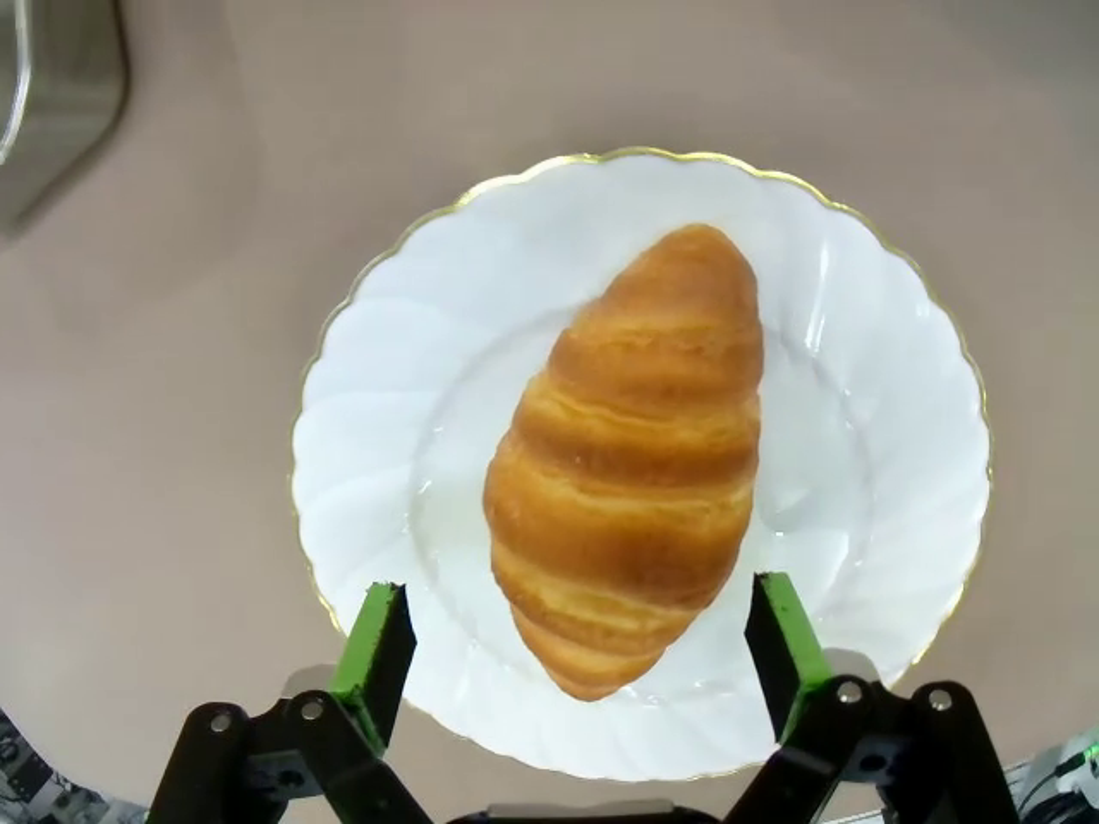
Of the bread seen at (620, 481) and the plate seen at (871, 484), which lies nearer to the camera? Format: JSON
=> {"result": "bread"}
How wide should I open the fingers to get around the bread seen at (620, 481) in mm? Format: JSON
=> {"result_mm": 63}
